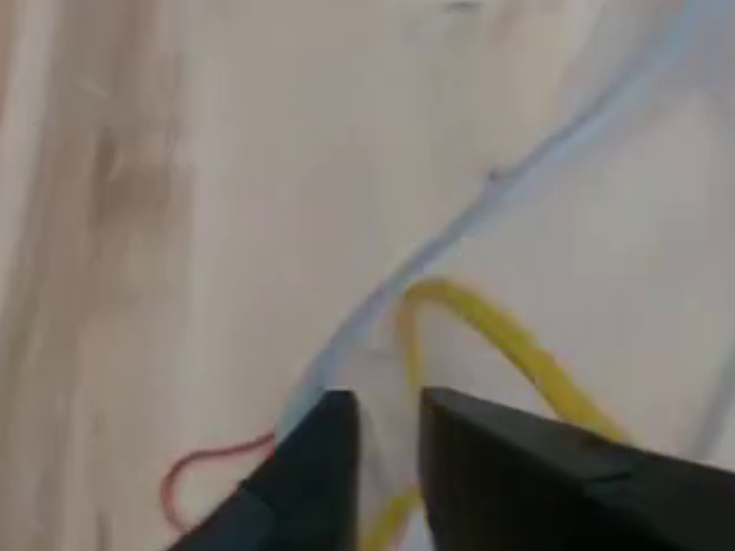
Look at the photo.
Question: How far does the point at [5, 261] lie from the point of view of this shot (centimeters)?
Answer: 30.1 cm

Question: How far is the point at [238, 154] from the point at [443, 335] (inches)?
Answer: 4.6 in

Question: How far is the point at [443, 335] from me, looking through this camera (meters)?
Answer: 0.297 m

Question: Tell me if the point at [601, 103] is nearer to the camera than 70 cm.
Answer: yes

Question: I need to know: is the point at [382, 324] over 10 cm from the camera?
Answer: yes

